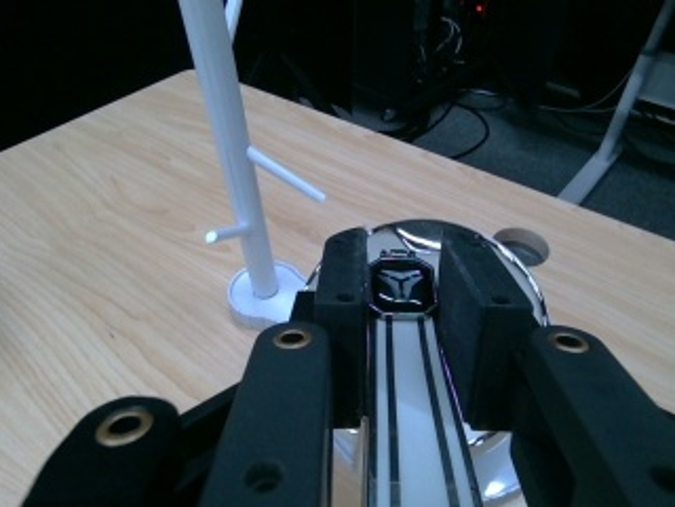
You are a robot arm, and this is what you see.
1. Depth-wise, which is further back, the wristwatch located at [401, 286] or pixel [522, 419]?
The wristwatch located at [401, 286]
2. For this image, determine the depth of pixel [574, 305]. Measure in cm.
Around 34.5 cm
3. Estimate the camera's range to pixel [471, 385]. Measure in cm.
Around 7.8 cm
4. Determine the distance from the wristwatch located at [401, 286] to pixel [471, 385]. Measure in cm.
Around 3.9 cm
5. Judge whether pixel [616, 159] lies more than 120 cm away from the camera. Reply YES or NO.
YES
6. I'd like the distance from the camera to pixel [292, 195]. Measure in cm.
Around 46.4 cm
